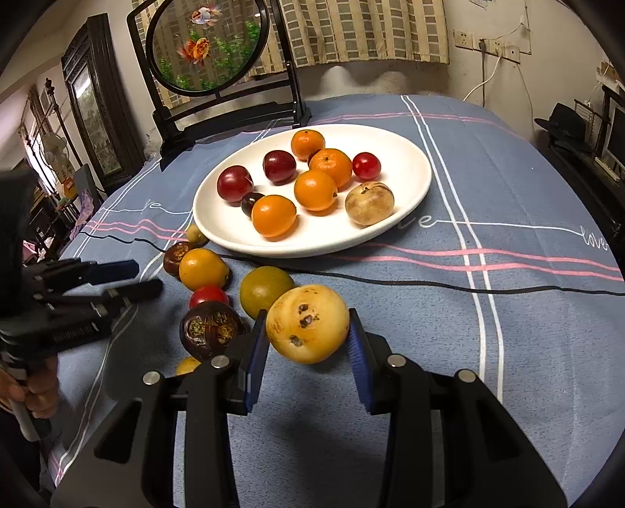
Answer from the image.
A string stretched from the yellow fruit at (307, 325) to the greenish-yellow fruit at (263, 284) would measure 6 cm.
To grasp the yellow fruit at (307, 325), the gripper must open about 4 cm.
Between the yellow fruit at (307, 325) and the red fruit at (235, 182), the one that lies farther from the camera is the red fruit.
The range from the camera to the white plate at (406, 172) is 23 cm.
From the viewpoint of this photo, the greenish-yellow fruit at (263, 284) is 15 cm away.
